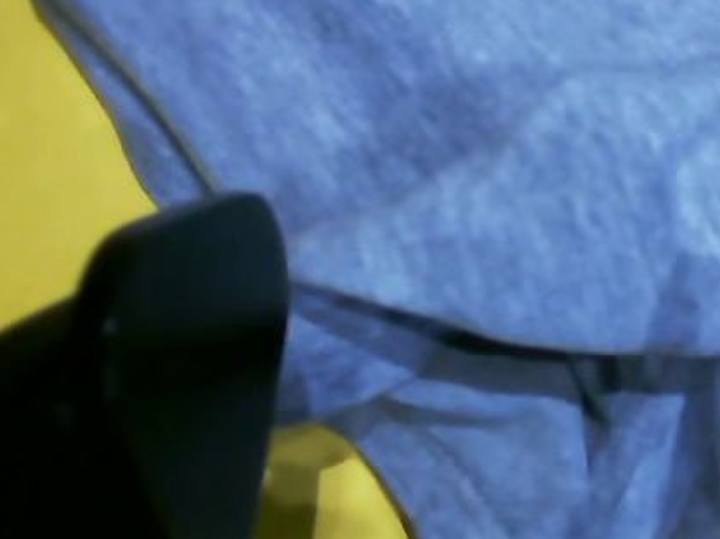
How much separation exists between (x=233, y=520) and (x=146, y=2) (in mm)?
161

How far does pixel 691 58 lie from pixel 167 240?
6.88 inches

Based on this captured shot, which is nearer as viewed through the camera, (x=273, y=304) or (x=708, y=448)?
(x=273, y=304)

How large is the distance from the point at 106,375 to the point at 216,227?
21 millimetres

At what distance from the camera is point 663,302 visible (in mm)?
185

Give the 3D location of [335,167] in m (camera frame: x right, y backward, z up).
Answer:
(-0.004, -0.222, 0.023)

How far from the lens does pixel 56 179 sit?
23.4cm

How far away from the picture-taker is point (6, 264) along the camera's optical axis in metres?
0.229

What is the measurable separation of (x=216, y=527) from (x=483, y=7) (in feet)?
0.545

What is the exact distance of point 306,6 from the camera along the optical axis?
0.760 ft

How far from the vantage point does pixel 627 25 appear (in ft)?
0.751

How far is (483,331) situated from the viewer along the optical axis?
0.179 metres

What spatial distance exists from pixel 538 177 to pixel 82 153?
0.106 m

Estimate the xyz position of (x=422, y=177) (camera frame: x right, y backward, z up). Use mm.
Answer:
(15, -218, 21)

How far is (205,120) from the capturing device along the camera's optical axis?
223 millimetres

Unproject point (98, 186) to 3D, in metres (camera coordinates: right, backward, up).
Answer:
(-0.056, -0.233, 0.018)

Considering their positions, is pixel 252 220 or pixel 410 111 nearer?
pixel 252 220

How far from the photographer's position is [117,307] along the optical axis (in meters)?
0.080

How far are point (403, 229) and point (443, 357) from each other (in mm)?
27

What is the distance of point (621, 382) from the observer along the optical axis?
0.187 metres

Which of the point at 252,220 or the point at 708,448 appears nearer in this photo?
the point at 252,220
